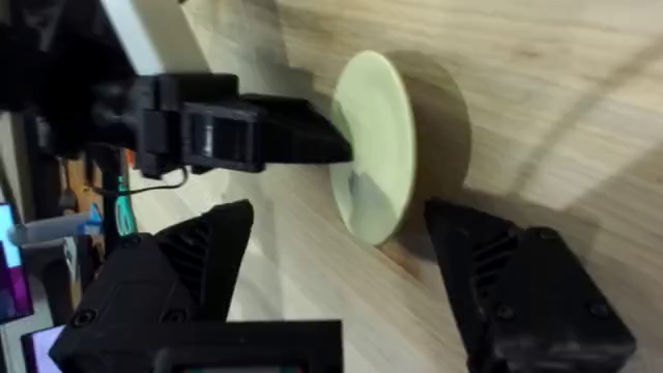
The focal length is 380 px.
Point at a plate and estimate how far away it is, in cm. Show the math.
Pixel: (378, 145)
Edge pixels: (369, 243), (378, 53)
Size in pixels = sqrt((378 - 369)^2 + (243 - 53)^2) = 190 px
Actual size: about 11.0 cm
Distance from the camera = focal length * actual size / size in pixels = 380 * 11.0 / 190 = 22.0 cm
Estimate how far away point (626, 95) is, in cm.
15.5
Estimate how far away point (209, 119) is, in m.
0.225
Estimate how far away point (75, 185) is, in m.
1.387
